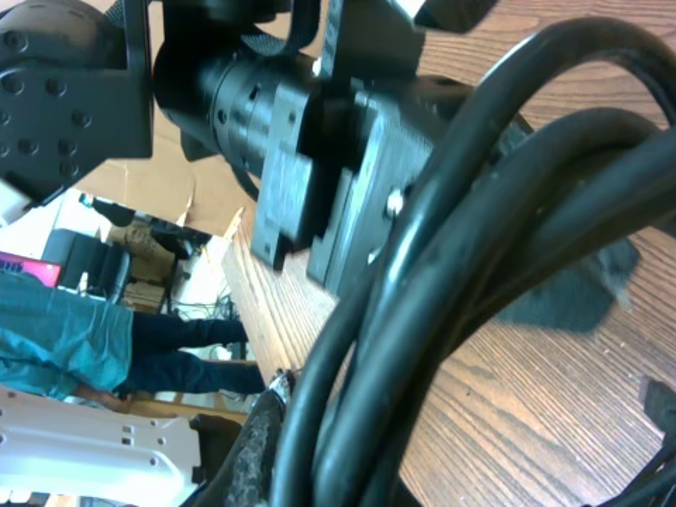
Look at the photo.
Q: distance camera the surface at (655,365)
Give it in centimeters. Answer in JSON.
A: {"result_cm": 28.5}
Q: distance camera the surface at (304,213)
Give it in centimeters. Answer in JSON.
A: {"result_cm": 14.3}
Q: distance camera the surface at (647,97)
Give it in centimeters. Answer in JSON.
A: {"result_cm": 33.5}
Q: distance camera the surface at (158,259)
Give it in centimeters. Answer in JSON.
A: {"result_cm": 356.2}
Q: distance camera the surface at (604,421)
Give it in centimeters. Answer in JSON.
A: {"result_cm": 29.8}
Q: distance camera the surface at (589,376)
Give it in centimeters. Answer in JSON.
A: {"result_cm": 31.3}
